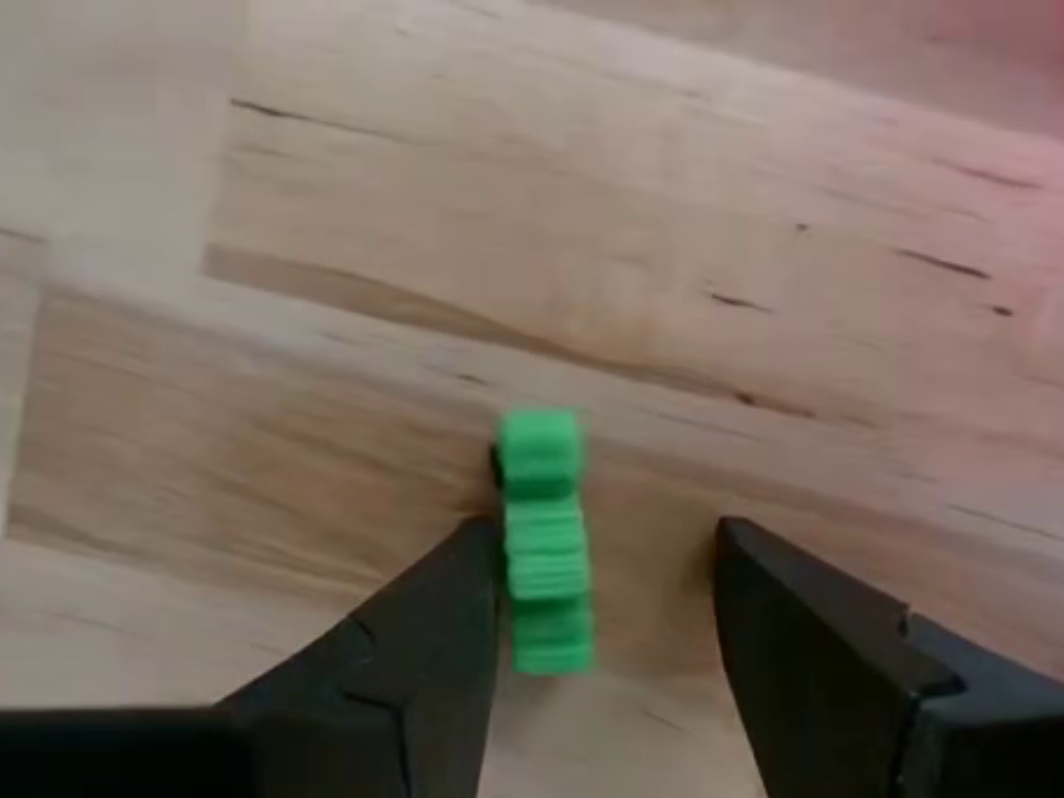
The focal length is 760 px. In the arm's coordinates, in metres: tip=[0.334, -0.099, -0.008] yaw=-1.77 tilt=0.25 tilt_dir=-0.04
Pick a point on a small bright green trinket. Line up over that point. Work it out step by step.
Small bright green trinket: pixel (542, 537)
Where the gripper would land: (617, 548)
Error right in the image ≈ -0.011 m
Error up in the image ≈ 0.004 m
Image right, in the arm's axes = (cos(yaw), sin(yaw)) = (cos(-1.77), sin(-1.77)) = (-0.198, -0.980)
Image up, in the arm's axes = (-sin(yaw), cos(yaw)) = (0.980, -0.198)
Move = error right × image right + error up × image up = -0.011 × (-0.198, -0.980) + 0.004 × (0.980, -0.198) = (0.006, 0.010) m
Target = tip + move = (0.334, -0.099) + (0.006, 0.010) = (0.340, -0.089) m
Distance to move = √(0.006² + 0.010²) = 0.012 m
Lined up to begin with (within 0.02 m)? 0.012 < 0.02, so yes
